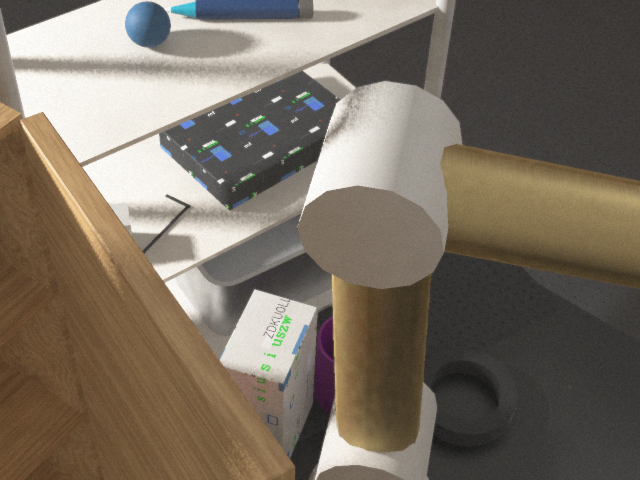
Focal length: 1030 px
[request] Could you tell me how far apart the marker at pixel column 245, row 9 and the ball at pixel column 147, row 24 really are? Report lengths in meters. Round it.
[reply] Estimated: 0.10 m.
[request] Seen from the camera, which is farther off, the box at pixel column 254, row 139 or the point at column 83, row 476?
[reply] That's the box at pixel column 254, row 139.
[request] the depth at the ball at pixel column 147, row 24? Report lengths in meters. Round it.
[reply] Roughly 0.89 m.
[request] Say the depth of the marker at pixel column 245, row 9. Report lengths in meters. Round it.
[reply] Roughly 0.94 m from the viewpoint.
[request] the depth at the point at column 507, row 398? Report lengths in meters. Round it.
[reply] Depth: 1.10 m.
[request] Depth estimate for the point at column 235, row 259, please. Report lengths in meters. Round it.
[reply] The point at column 235, row 259 sits about 1.24 m away.
